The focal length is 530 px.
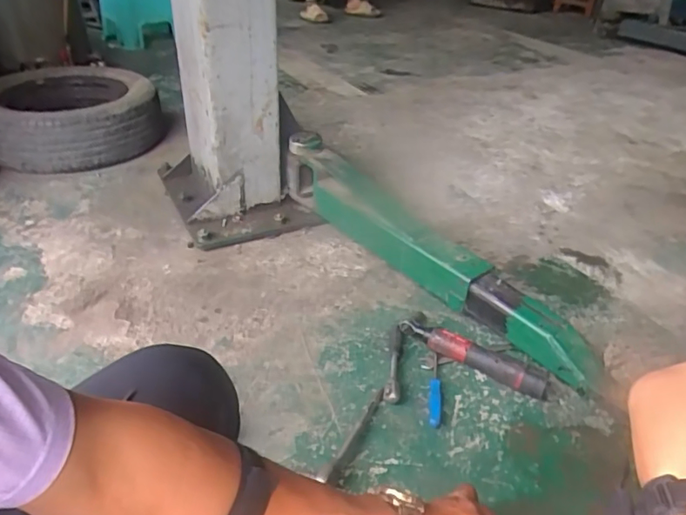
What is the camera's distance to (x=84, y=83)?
1.685 metres

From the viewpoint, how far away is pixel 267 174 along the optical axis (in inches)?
52.75

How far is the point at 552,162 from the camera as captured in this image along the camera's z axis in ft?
5.797

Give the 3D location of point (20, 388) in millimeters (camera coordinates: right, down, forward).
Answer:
(-164, 66, 269)

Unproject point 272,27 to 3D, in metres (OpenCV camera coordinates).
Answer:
(-0.155, -0.502, 1.157)

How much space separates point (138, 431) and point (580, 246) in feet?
4.211

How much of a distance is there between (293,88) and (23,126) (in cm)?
102.9

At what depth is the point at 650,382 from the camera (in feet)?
1.660

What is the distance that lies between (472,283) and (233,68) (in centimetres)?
67.6

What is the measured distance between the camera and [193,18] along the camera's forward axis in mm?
1097

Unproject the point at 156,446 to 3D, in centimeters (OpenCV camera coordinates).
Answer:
(-11.3, 11.4, 32.0)

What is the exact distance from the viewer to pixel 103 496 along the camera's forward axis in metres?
0.303

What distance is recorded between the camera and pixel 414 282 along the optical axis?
1190mm

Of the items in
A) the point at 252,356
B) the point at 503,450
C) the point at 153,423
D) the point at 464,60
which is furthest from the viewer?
the point at 464,60

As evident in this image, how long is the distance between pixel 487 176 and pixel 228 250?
864 millimetres

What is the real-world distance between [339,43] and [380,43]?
0.336 meters

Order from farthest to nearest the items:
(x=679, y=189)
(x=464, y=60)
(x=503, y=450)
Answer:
(x=464, y=60), (x=679, y=189), (x=503, y=450)

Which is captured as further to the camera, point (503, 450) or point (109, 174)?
point (109, 174)

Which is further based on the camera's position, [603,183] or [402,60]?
[402,60]

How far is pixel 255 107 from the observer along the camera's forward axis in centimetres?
122.6

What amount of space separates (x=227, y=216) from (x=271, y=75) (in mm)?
351

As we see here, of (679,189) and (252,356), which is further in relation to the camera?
(679,189)

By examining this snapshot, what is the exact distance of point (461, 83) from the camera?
7.400ft
